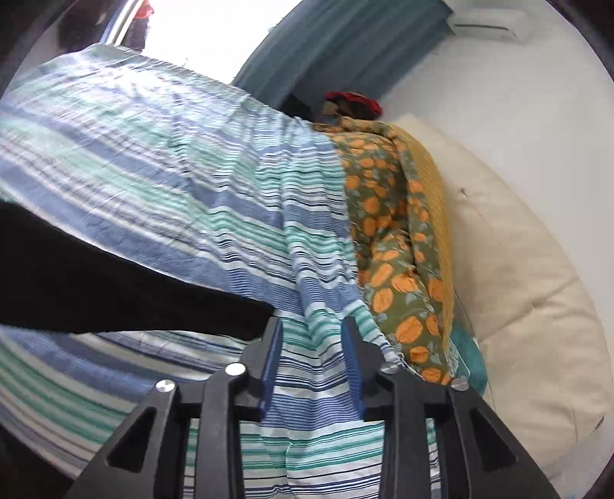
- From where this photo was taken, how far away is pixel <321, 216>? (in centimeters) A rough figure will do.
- ~54 centimeters
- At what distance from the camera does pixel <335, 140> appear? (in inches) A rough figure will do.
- ~29 inches
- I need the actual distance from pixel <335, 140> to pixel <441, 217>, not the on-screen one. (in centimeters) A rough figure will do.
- ~45 centimeters
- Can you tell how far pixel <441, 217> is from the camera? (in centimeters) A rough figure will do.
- ~51 centimeters
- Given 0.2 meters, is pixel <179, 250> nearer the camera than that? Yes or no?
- no
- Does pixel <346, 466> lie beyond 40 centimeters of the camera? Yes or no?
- no
